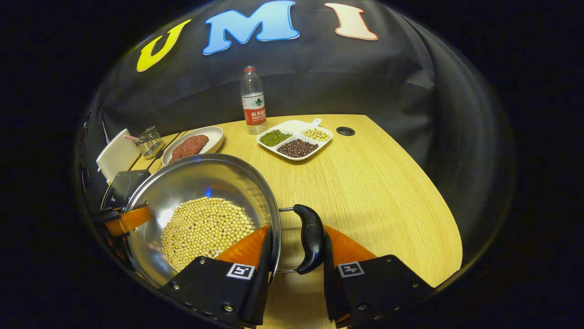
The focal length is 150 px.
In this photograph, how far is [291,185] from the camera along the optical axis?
0.822 ft

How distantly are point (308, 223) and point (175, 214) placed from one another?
0.778 ft

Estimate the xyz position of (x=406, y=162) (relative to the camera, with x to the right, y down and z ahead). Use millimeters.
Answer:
(273, -15, 275)

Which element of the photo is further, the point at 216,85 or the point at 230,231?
the point at 216,85

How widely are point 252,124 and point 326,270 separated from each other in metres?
0.398

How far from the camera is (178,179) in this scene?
0.677 ft

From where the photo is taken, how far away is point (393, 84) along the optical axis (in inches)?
14.46

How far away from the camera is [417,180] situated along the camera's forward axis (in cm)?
22.9

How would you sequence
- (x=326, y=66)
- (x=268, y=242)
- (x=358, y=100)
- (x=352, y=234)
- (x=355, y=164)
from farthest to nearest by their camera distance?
(x=358, y=100)
(x=326, y=66)
(x=355, y=164)
(x=352, y=234)
(x=268, y=242)

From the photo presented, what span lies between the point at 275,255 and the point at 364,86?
0.578 metres

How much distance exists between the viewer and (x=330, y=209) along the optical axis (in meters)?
0.208

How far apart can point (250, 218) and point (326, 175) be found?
0.156 metres

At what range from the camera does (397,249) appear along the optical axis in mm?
137

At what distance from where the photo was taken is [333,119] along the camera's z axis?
449 mm

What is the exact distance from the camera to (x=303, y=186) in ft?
0.809

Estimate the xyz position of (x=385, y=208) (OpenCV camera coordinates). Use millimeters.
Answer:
(151, 74, 196)

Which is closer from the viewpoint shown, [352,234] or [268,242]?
[268,242]

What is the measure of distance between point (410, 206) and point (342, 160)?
17.6 cm

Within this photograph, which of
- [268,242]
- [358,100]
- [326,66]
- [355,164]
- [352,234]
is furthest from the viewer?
[358,100]

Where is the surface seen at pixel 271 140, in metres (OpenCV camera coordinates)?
(-0.052, -0.077, 0.349)

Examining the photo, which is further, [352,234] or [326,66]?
[326,66]

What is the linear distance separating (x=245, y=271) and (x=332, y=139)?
356mm

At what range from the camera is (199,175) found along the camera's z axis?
8.56 inches
